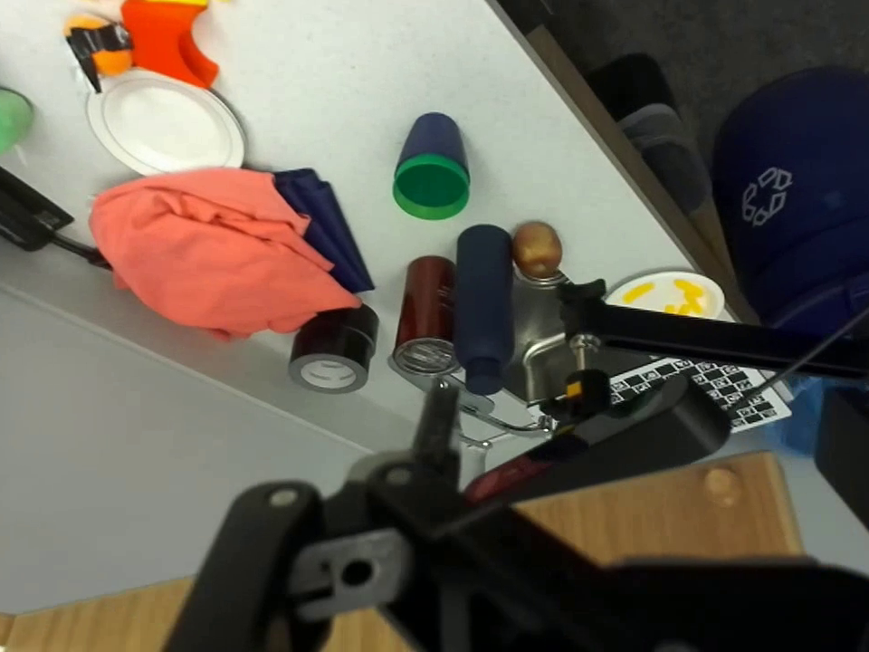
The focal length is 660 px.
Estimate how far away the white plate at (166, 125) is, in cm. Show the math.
Physical span ≈ 14.9 cm
Edge pixels: (92, 126), (232, 114)
Span in pixels = √((232 − 92)² + (126 − 114)²) = 141 px
Depth = focal length × physical span ÷ span in pixels = 660 × 14.9 ÷ 141 = 69.7 cm
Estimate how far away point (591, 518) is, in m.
0.245
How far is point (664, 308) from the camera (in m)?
0.979
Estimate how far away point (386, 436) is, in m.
1.180
